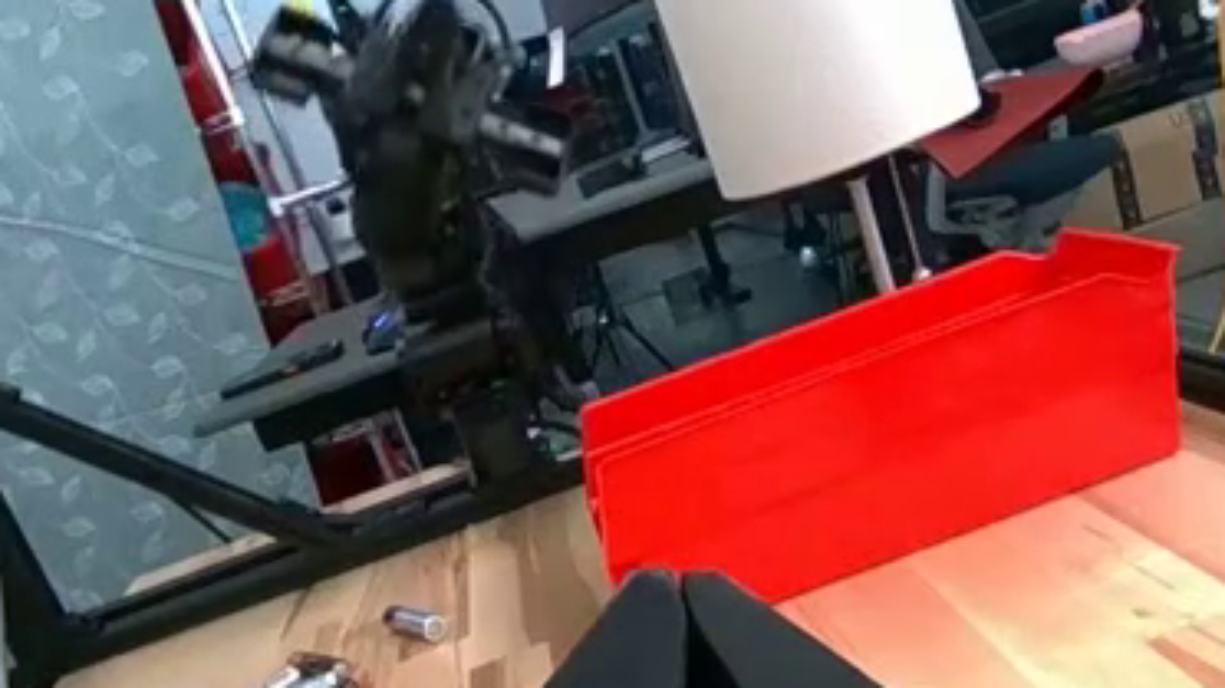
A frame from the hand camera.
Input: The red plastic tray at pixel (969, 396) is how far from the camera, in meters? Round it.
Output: 0.49
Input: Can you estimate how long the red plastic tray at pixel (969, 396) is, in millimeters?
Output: 282
